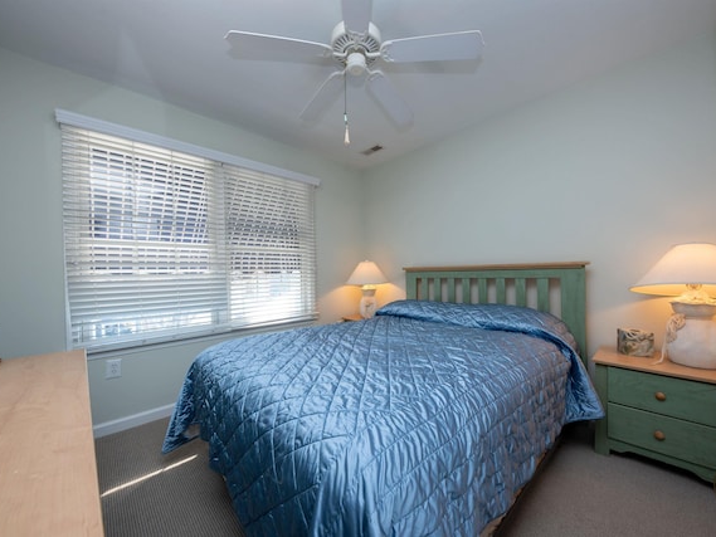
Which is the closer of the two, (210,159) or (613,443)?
(613,443)

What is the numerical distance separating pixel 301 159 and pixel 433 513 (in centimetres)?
302

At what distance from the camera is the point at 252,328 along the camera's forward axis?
107 inches

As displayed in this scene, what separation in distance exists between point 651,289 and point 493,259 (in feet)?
3.24

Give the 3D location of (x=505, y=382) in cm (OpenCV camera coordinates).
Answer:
(58, 45, 115)

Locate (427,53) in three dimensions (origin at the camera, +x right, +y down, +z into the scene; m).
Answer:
(0.33, -1.01, 1.37)

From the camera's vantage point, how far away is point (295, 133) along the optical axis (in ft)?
8.98

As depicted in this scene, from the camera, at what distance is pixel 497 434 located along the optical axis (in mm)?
1007

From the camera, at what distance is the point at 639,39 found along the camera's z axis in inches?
66.2

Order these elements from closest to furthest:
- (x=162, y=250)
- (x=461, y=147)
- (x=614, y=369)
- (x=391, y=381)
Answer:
(x=391, y=381)
(x=614, y=369)
(x=162, y=250)
(x=461, y=147)

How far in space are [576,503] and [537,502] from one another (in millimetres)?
176

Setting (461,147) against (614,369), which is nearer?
(614,369)

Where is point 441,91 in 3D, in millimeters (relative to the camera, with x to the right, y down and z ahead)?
(603, -1285, 2120)

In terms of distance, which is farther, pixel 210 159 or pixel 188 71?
pixel 210 159

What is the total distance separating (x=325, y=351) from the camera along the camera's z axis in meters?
1.51

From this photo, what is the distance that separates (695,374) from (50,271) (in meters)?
3.63

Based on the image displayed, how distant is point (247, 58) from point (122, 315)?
191 centimetres

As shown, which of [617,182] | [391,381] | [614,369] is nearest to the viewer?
[391,381]

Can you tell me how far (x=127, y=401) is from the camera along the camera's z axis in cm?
214

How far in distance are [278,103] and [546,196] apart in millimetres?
2167

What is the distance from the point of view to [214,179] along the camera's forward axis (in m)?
2.51

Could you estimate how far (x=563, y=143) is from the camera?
214 cm

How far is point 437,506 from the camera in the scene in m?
0.75
